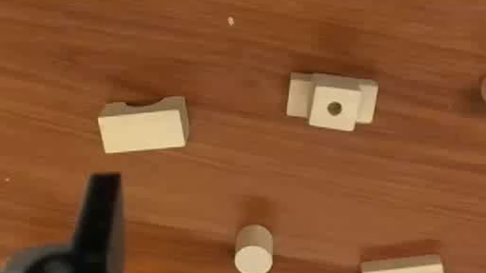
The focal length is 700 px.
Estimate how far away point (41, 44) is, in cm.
53.1
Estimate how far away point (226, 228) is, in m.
0.567
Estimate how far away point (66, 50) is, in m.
0.530
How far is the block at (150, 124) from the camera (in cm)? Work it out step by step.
Real span ≈ 6.6 cm
Edges: (100, 130), (188, 120)
Span in the image = sqrt((188 - 100)^2 + (130 - 120)^2) = 89 px
Distance from the camera = focal length * real span / span in the image = 700 * 6.6 / 89 = 51.9 cm
